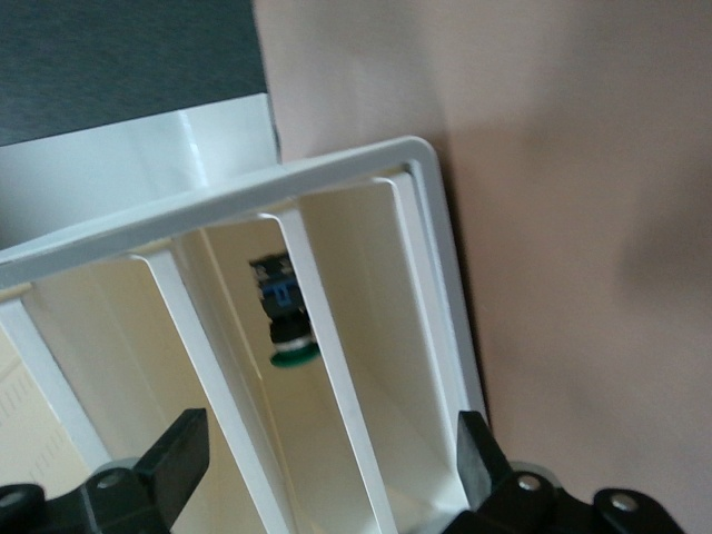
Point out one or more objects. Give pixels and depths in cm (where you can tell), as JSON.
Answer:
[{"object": "green-capped button", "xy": [285, 316], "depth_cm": 29.9}, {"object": "cream drawer fronts", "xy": [239, 335]}]

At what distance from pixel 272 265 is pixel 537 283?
0.167 metres

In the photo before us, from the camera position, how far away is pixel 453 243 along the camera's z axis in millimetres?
267

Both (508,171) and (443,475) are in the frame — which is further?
(443,475)

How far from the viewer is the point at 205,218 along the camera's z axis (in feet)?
0.667

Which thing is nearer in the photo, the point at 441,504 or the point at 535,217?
the point at 535,217

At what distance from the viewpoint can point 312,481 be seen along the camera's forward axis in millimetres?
386

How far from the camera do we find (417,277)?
263 mm

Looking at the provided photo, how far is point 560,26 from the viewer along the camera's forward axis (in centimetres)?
15.0

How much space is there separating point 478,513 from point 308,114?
44.8 cm

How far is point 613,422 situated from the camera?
0.185m

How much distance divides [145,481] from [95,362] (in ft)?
0.508

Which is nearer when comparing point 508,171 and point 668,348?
point 668,348

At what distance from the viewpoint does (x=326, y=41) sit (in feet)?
1.167

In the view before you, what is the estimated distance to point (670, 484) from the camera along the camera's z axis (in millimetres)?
167

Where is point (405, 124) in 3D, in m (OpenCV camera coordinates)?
(0.030, -0.095, 0.276)

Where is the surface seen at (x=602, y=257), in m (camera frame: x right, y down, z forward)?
(0.093, -0.005, 0.164)

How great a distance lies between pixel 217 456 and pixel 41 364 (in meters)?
0.195
